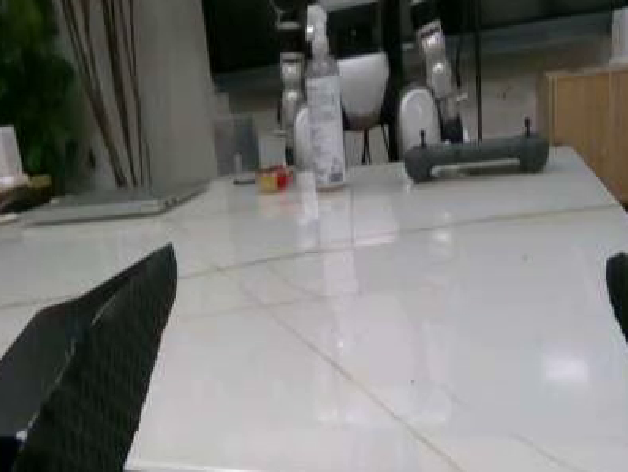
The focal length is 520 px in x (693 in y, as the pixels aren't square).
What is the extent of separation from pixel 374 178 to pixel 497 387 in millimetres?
604

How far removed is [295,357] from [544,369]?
0.17 metres

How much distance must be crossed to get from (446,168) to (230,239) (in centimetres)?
34.9

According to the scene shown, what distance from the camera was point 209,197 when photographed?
0.94 meters

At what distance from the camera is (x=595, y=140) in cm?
199.0

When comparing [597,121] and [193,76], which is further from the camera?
[193,76]

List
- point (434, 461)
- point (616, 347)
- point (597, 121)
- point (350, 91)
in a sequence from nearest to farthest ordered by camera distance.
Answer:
point (434, 461), point (616, 347), point (350, 91), point (597, 121)

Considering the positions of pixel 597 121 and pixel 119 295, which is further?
pixel 597 121

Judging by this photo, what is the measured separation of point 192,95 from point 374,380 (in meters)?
2.76

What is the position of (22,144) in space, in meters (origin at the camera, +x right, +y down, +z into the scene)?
(-1.508, -0.351, 2.738)

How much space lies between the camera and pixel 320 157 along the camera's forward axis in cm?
82.7

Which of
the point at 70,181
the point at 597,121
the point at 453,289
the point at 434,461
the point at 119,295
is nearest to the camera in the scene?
the point at 119,295

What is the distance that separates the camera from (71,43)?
2.85m

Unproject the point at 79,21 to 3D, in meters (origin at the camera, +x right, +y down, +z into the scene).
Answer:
(-1.225, -0.841, 2.770)

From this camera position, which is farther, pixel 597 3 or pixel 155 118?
pixel 155 118

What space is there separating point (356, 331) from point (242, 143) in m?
2.01

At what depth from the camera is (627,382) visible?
0.27 m

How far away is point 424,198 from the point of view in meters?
0.69

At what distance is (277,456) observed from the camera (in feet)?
0.89

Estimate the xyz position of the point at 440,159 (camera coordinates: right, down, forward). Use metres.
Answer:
(0.196, -0.088, 0.784)

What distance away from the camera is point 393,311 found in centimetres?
40.4

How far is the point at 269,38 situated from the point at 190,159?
75.6 centimetres

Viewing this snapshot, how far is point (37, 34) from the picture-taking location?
8.938 ft
